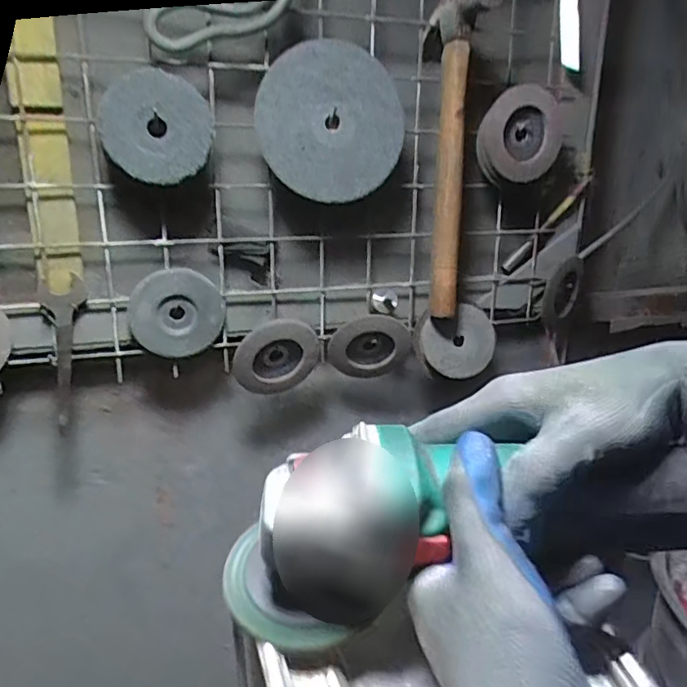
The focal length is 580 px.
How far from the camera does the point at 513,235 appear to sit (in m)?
0.680

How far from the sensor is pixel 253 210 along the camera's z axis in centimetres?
59.9

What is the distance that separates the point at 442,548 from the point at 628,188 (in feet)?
2.542

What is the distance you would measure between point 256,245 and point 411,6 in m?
0.294

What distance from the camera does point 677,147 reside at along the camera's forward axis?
0.872m

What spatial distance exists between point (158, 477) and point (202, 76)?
0.436 meters

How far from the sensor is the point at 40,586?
2.195 ft

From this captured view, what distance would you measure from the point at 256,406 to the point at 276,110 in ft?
1.106

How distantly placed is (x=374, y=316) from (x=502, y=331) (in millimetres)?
201

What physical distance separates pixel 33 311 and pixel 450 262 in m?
0.417

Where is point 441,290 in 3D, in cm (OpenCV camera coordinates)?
(10.7, -5.8, 63.2)

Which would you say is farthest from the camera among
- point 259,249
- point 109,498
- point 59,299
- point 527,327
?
point 527,327

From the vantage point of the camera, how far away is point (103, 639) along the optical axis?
2.332ft

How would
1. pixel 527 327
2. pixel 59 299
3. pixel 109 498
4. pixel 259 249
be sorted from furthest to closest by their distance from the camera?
pixel 527 327
pixel 109 498
pixel 259 249
pixel 59 299

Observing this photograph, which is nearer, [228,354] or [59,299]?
[59,299]

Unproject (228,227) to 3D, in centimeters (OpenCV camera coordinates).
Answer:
(-11.8, -12.0, 59.9)

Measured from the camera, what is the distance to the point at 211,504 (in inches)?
27.84

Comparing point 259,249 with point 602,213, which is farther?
point 602,213

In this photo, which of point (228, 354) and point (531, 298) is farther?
point (531, 298)

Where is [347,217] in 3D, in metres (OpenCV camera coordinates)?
(0.005, -0.128, 0.592)

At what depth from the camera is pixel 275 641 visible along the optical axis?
1.050ft

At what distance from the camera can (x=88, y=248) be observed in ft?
1.824

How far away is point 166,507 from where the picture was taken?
68.9 centimetres
